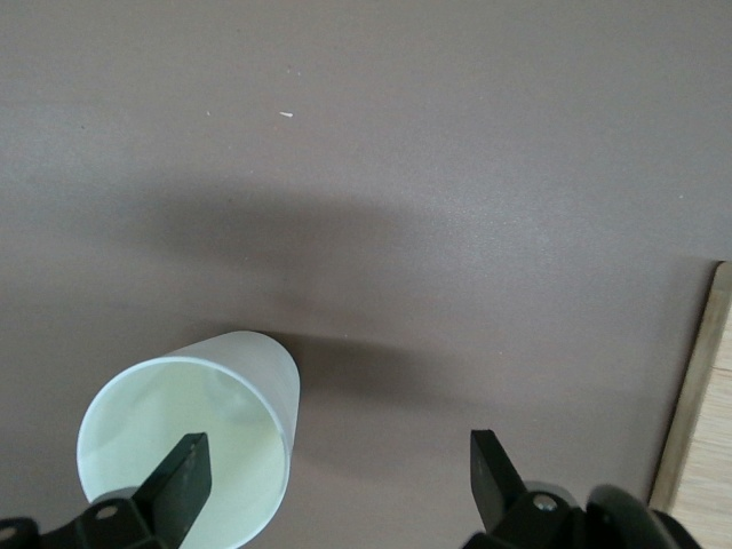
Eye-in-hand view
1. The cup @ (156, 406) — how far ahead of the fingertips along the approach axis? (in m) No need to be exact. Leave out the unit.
0.03
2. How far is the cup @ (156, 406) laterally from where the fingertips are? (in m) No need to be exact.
0.08 to the left
